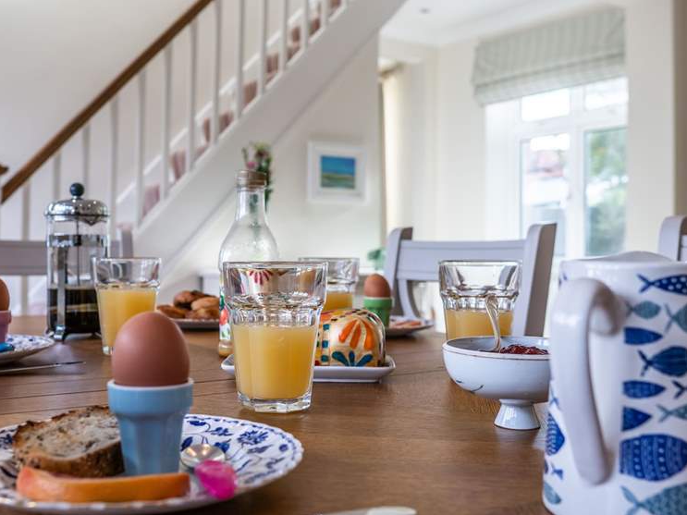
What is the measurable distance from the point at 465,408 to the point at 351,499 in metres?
0.33

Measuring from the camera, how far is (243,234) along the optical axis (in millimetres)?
1203

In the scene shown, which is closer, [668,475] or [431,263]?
[668,475]

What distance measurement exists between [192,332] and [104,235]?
0.27 metres

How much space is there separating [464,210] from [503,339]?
5.53m

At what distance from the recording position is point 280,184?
15.2 feet

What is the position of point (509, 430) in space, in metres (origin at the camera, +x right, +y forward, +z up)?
(0.15, 0.71, -0.16)

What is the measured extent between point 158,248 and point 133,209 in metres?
0.69

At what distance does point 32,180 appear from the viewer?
4.36 meters

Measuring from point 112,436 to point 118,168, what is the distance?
4454 mm

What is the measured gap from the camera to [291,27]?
500 centimetres

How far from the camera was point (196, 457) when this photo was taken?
0.55m

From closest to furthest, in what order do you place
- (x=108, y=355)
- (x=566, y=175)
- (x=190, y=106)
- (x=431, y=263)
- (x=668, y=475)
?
(x=668, y=475)
(x=108, y=355)
(x=431, y=263)
(x=190, y=106)
(x=566, y=175)

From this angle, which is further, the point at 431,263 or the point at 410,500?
the point at 431,263

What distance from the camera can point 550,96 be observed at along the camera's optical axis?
5.86 meters

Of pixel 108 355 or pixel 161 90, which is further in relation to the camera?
pixel 161 90

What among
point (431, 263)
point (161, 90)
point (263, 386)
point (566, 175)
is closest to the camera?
point (263, 386)

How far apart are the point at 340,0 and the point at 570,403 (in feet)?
15.7

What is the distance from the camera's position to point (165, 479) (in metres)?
0.45

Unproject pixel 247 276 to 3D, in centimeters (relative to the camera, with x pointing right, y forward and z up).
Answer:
(-10, 80, -2)

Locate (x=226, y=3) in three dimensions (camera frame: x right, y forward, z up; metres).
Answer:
(-0.83, 5.25, 1.79)

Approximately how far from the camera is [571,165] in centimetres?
569

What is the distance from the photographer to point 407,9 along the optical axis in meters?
5.50
